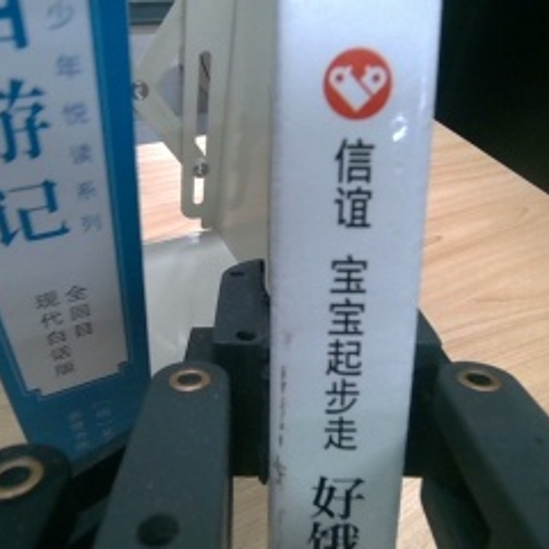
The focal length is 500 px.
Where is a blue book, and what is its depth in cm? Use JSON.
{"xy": [1, 74], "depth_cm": 5.8}
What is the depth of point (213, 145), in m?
0.284
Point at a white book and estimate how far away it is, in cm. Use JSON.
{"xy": [357, 46], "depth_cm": 5.9}
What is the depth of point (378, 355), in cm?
6.8
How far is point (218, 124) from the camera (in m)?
0.277
